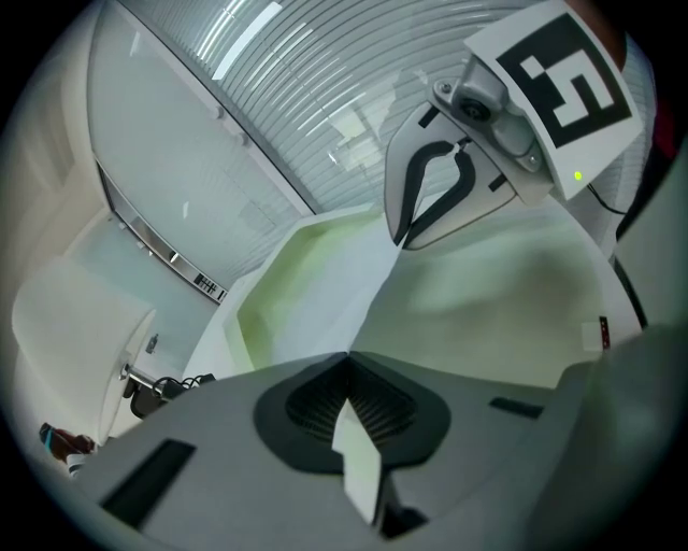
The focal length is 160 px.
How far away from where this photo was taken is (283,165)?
342 millimetres

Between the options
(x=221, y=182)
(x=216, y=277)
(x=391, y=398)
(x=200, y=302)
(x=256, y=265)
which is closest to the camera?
(x=391, y=398)

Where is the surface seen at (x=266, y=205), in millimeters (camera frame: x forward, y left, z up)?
(440, 232, 205)

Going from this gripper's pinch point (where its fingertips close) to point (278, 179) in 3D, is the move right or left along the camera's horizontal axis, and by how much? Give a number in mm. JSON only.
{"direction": "left", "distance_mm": 166}

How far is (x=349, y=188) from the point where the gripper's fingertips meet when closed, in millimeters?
360

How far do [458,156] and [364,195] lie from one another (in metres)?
0.303

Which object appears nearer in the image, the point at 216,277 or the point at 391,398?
the point at 391,398

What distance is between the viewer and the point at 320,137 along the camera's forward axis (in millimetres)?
282

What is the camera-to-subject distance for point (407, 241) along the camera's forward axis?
0.136m

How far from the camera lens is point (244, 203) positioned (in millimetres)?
452

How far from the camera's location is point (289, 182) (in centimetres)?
36.2

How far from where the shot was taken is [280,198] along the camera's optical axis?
1.348 ft

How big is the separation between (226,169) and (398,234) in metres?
0.517

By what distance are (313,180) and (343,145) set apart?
0.375 ft

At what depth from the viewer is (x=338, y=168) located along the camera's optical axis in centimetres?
33.0

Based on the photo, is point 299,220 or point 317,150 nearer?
point 317,150

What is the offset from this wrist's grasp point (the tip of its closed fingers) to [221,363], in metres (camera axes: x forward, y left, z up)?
(0.259, 0.359, -0.206)

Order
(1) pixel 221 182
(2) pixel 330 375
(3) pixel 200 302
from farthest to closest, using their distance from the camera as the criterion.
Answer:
(3) pixel 200 302 > (1) pixel 221 182 > (2) pixel 330 375

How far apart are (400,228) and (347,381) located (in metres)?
0.126

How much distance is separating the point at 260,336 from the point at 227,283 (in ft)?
3.178

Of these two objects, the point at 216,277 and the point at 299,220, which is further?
the point at 216,277

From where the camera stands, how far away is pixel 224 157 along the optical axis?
12.98 inches

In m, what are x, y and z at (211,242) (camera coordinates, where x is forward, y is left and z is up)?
(0.667, 0.654, 0.151)

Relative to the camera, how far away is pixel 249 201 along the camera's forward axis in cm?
44.0

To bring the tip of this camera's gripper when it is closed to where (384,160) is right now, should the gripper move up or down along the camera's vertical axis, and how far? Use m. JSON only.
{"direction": "up", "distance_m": 0.285}

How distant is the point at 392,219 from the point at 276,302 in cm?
30.9

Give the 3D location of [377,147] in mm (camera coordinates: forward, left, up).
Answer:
(275, -68, 251)
